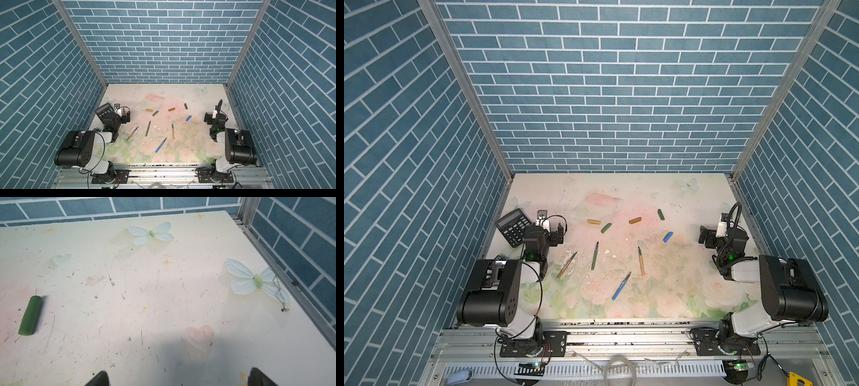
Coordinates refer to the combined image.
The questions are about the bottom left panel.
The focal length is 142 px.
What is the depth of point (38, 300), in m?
0.21
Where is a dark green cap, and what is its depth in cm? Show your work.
Pixel: (29, 316)
Edge pixels: (25, 335), (37, 295)
Apparent size = √((37 - 25)² + (335 - 295)²) = 42 px
True size ≈ 5.8 cm
Distance from the camera = focal length · true size / apparent size = 142 · 5.8 / 42 = 19.6 cm
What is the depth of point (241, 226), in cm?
37.3
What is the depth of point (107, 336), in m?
0.18
